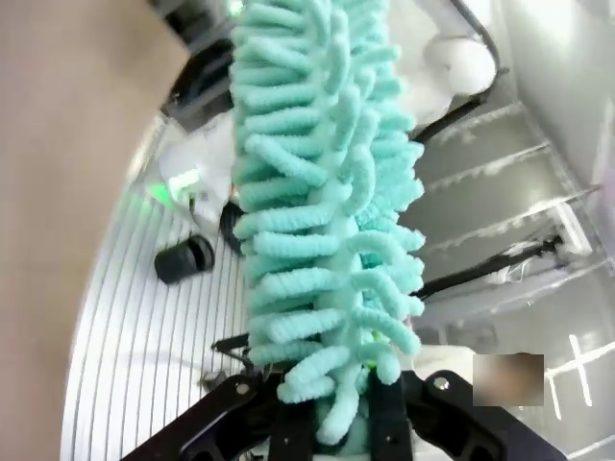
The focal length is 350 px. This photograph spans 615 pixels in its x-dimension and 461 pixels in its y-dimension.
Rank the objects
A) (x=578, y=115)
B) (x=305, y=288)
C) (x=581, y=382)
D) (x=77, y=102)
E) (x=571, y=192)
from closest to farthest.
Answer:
(x=305, y=288), (x=77, y=102), (x=581, y=382), (x=578, y=115), (x=571, y=192)

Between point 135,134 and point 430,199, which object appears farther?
point 430,199

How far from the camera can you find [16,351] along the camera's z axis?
0.253 metres

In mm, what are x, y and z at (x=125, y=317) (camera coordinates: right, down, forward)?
(-326, 146, 552)

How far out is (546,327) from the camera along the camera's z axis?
190.1 cm

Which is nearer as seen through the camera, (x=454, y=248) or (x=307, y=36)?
(x=307, y=36)

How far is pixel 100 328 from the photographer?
496mm

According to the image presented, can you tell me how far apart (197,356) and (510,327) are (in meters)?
2.156

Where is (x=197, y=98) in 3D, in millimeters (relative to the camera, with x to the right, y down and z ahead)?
(-576, -718, 1659)

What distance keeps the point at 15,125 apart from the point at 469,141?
3197mm

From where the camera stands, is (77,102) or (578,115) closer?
(77,102)

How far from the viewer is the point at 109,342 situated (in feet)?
1.649

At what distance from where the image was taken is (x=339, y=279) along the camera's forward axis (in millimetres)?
99

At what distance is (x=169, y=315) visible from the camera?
649 mm

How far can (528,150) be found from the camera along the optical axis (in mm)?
2485

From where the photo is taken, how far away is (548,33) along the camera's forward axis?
5.967 ft

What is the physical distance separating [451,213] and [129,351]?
2544mm

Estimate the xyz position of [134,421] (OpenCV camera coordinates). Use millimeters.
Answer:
(-293, 313, 477)

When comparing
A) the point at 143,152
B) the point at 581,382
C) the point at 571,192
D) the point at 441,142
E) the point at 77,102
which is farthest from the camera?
the point at 441,142

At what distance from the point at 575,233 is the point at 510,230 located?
7.363 feet

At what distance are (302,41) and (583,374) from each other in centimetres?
251.6

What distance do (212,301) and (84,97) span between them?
1.718 ft

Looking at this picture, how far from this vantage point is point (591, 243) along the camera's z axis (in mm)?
1929
